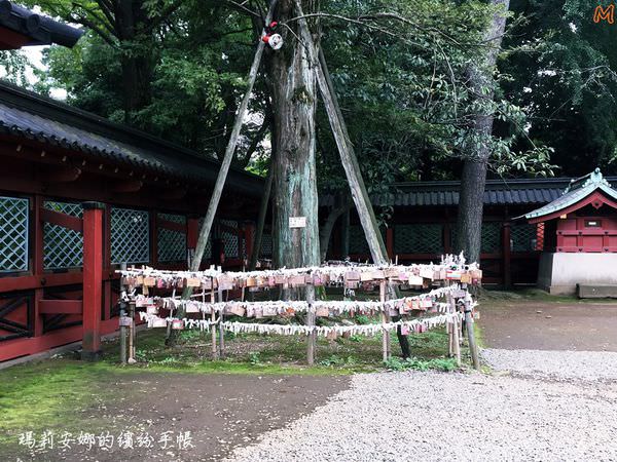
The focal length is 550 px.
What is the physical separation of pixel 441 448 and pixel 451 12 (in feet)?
26.5

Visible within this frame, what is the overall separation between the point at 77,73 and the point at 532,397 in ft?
60.6

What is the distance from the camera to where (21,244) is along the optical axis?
7.12 metres

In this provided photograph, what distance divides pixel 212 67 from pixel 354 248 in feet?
32.6

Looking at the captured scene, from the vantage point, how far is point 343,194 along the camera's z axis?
599 inches

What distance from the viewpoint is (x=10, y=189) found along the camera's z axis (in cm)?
683

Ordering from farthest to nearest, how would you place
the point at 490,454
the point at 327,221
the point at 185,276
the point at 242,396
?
the point at 327,221
the point at 185,276
the point at 242,396
the point at 490,454

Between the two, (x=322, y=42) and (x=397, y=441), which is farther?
(x=322, y=42)

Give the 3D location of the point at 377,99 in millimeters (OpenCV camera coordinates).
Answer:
(1583, -3013, 12508)

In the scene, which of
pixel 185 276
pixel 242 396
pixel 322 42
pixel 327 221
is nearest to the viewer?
pixel 242 396

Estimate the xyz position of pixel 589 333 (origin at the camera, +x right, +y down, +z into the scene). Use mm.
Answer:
(4979, 1811, 9711)

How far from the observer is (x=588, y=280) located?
612 inches

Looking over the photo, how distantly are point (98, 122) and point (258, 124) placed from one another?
26.5ft

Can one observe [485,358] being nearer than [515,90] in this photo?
Yes

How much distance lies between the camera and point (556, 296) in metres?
15.6

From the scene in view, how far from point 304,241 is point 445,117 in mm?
5979

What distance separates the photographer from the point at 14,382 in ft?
19.5

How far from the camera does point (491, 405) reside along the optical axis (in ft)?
16.7

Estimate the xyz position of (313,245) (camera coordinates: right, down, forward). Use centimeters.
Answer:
(8, 25, 916)

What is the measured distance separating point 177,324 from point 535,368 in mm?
4519

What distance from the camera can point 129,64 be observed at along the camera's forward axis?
53.1 feet

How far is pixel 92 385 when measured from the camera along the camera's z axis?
5855mm

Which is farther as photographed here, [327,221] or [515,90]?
[515,90]
